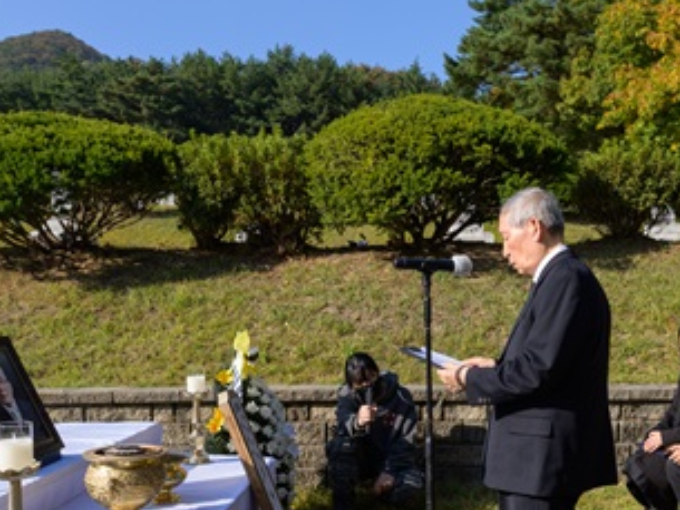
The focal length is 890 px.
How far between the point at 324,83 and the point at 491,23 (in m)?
14.4

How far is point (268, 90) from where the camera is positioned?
2015 inches

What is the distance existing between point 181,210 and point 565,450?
24.4ft

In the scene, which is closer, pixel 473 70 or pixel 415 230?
pixel 415 230

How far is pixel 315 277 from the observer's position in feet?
30.7

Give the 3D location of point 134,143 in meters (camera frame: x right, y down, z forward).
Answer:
(-2.06, -1.11, 9.45)

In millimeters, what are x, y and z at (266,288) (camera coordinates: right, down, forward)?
(-736, 353, 9199)

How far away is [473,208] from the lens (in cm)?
937

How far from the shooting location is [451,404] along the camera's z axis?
22.4 ft

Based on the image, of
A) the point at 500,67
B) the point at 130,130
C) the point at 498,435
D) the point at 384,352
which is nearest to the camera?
the point at 498,435

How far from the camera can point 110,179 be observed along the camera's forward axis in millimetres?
9202

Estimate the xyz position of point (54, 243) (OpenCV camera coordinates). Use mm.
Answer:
(-3060, -94, 10015)

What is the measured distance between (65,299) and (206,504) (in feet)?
19.0

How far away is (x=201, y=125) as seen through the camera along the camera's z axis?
159 ft

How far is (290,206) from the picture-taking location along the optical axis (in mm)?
9863

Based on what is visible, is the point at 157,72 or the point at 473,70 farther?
the point at 157,72

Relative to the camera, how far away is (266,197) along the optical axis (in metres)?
9.91

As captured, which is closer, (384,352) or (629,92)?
(384,352)

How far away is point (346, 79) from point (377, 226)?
143 ft

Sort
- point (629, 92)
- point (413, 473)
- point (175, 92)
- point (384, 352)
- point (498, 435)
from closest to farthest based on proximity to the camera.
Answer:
point (498, 435) → point (413, 473) → point (384, 352) → point (629, 92) → point (175, 92)

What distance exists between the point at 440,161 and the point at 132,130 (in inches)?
131

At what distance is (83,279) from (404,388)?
14.5ft

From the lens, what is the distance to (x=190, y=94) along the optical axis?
4852 centimetres
